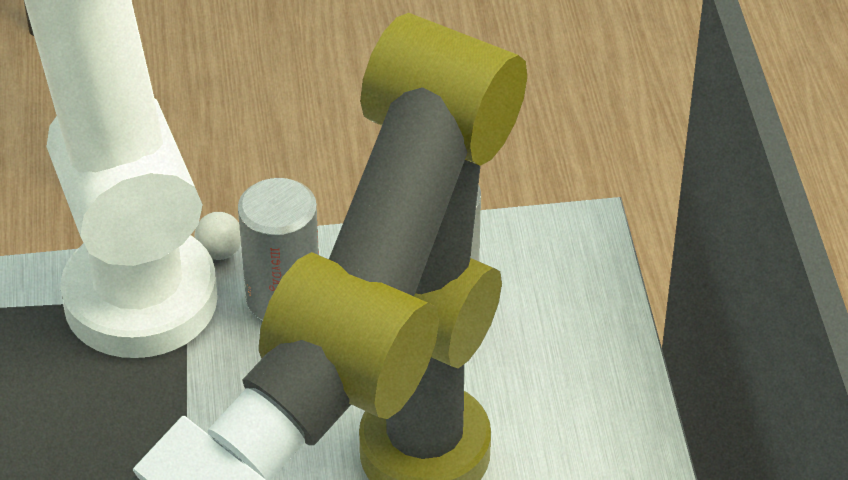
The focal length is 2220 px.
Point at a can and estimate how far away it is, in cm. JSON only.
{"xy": [274, 235], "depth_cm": 185.0}
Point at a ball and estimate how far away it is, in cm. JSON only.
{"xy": [219, 235], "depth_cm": 195.9}
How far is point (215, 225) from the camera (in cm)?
196.1
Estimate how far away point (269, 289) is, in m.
1.900
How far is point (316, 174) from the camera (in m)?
3.100
